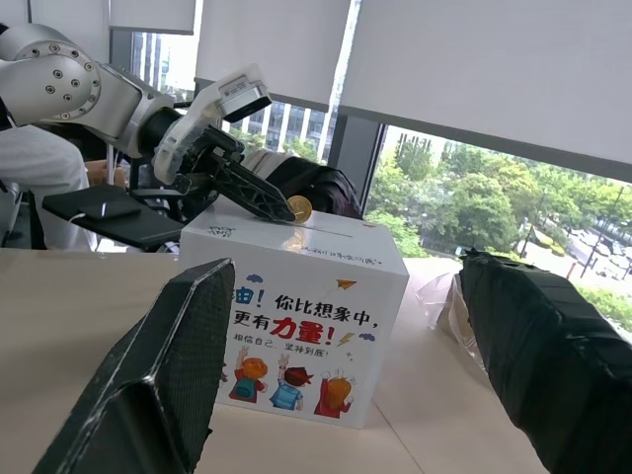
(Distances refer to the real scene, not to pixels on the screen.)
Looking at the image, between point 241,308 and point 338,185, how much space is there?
0.544 m

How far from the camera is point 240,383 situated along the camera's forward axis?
318 mm

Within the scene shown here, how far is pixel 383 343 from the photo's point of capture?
11.63 inches

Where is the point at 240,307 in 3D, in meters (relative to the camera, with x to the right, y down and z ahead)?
(-0.055, 0.055, 0.303)

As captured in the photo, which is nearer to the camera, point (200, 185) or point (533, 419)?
point (533, 419)

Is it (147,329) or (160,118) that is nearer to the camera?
(147,329)

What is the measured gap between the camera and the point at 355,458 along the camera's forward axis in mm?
301

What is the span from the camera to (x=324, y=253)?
296mm

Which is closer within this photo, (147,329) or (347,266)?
(147,329)

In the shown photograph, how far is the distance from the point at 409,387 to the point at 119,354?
1.226 ft

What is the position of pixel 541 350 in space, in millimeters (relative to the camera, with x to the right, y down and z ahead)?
(41, 20, 69)

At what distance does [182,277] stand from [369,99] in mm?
834

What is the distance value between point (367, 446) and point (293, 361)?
9.3 cm

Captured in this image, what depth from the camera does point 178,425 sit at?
0.065 meters

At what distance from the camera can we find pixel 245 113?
31.8cm

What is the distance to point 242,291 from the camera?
29.9cm

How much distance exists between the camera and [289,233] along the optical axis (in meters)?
0.320

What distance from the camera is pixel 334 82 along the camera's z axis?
91.0 centimetres

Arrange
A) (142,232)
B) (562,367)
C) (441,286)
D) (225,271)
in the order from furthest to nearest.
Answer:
1. (142,232)
2. (441,286)
3. (225,271)
4. (562,367)

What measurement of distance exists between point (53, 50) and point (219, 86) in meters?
0.121

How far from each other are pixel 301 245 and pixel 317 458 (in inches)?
6.44

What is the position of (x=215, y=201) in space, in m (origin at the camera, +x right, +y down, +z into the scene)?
(-0.088, -0.032, 0.360)

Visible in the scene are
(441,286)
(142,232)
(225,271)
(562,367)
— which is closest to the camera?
(562,367)
